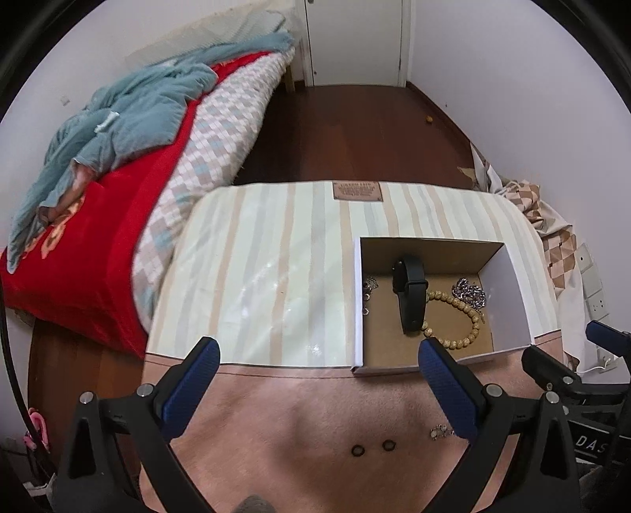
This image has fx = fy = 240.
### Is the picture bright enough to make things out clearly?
Yes, it's evenly lit and clear.

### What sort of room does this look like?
A bedroom

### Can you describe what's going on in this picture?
Black gripper arms with blue pads reach over a table with a striped cover and a brownish-pink mat. An open box on the table holds a black band, a beaded bracelet and some silver-coloured jewelry, with a few small items lying on the mat. Behind the table are a bed with red and blue bedding, a dark wood-look floor and a white door.

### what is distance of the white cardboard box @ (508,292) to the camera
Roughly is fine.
20 cm or so.

